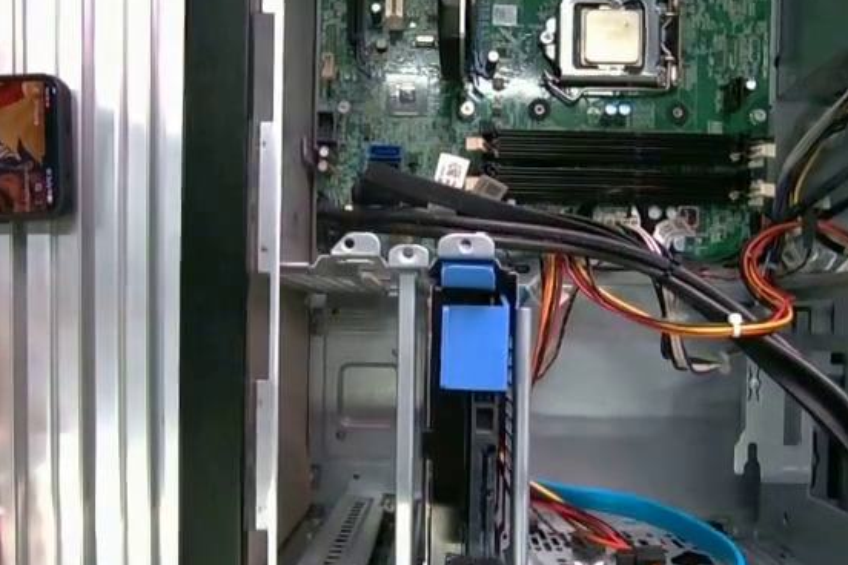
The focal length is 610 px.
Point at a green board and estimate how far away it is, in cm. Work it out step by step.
Pixel: (394, 97)
Edges: (320, 84), (768, 84)
Apparent size = 768 - 320 = 448 px
Actual size: about 24.3 cm
Depth = focal length * actual size / apparent size = 610 * 24.3 / 448 = 33.1 cm
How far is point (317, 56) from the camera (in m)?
0.33
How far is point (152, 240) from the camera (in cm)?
34.5
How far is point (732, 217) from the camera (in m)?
0.33
